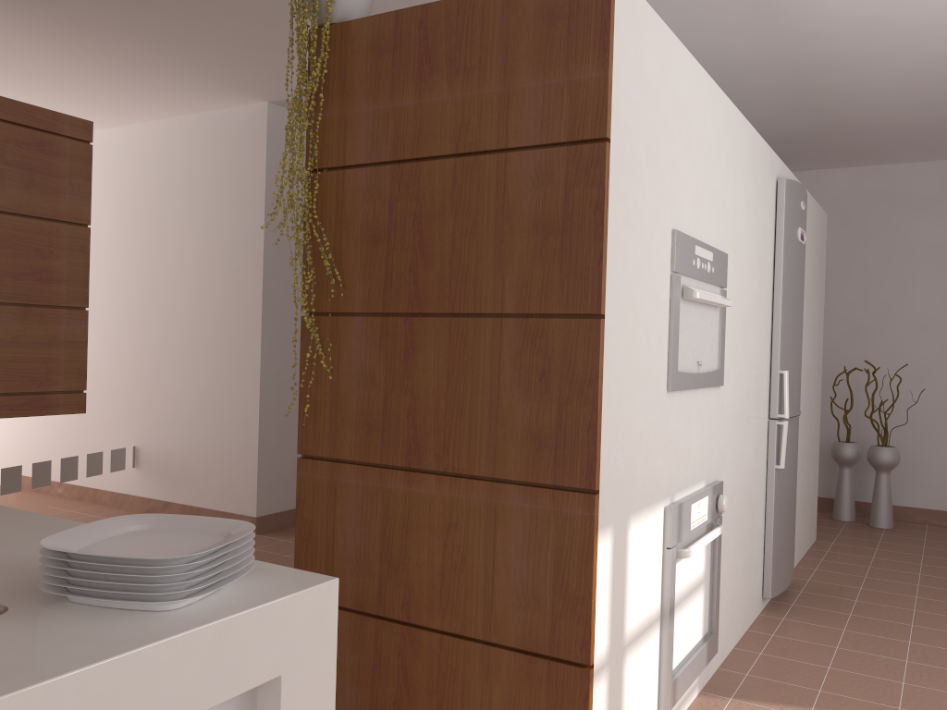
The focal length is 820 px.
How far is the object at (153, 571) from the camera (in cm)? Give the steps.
Edges: (39, 560), (253, 545)
Physical span ≈ 27.6 cm
Apparent span = √((253 - 39)² + (560 - 545)²) = 215 px
Distance from the camera = focal length · physical span / apparent span = 820 · 27.6 / 215 = 105.3 cm
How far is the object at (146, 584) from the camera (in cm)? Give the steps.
Edges: (41, 580), (246, 572)
Physical span ≈ 26.4 cm
Apparent span = √((246 - 41)² + (580 - 572)²) = 205 px
Distance from the camera = focal length · physical span / apparent span = 820 · 26.4 / 205 = 105.6 cm
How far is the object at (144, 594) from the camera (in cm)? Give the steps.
Edges: (41, 579), (249, 570)
Physical span ≈ 26.8 cm
Apparent span = √((249 - 41)² + (579 - 570)²) = 208 px
Distance from the camera = focal length · physical span / apparent span = 820 · 26.8 / 208 = 105.7 cm
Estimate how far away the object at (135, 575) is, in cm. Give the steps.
Edges: (41, 570), (253, 555)
Physical span ≈ 27.3 cm
Apparent span = √((253 - 41)² + (570 - 555)²) = 213 px
Distance from the camera = focal length · physical span / apparent span = 820 · 27.3 / 213 = 105.1 cm
